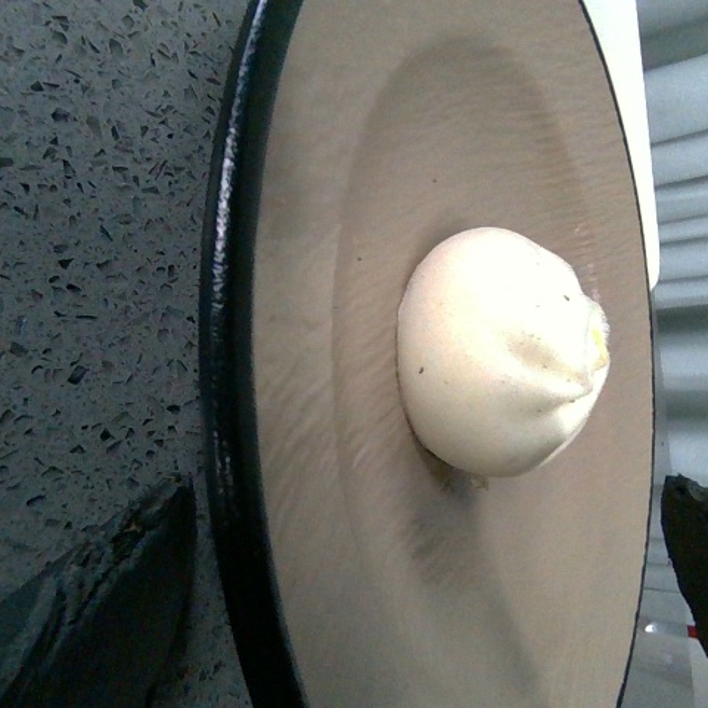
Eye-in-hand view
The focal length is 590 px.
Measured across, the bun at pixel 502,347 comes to 46mm.
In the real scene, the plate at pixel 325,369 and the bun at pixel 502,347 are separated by 44mm, point to point.
